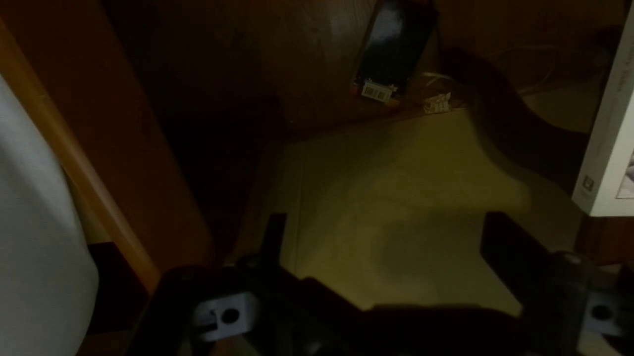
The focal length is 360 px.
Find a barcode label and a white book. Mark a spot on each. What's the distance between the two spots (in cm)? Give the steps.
Barcode label: at (375, 92), depth ≈ 74.7 cm
White book: at (604, 188), depth ≈ 23.8 cm
Difference in the image plane ≈ 20.1 cm
Depth difference = 74.7 - 23.8 = 50.9 cm
Distance = √(difference in the image plane² + depth difference²) = √(20.1² + 50.9²) = 54.7 cm
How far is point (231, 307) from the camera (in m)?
0.113
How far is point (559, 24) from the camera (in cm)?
69.0
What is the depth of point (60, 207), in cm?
24.8
